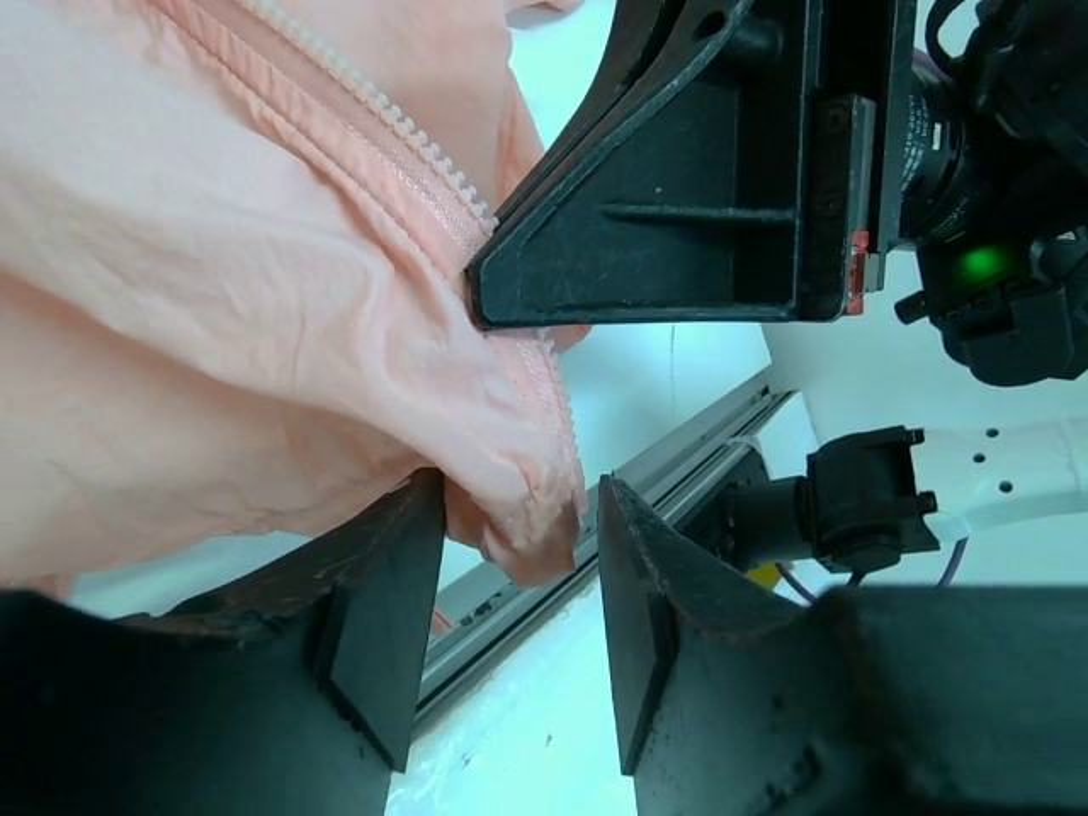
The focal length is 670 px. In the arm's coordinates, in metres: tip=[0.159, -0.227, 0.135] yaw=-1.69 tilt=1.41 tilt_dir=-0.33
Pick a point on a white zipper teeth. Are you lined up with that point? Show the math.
White zipper teeth: pixel (337, 67)
Spot straight below the gripper: (516, 488)
Error right in the picture ≈ -0.069 m
Error up in the picture ≈ 0.055 m
Picture right, in the arm's axes = (cos(yaw), sin(yaw)) = (cos(-1.69), sin(-1.69)) = (-0.119, -0.993)
Picture up, in the arm's axes = (-sin(yaw), cos(yaw)) = (0.993, -0.119)
Move = error right × picture right + error up × picture up = -0.069 × (-0.119, -0.993) + 0.055 × (0.993, -0.119) = (0.063, 0.062) m
Target = tip + move = (0.159, -0.227) + (0.063, 0.062) = (0.222, -0.165) m
Length of the move = √(0.063² + 0.062²) = 0.088 m
Lined up (within 0.02 m)? 0.088 ≥ 0.02, so no
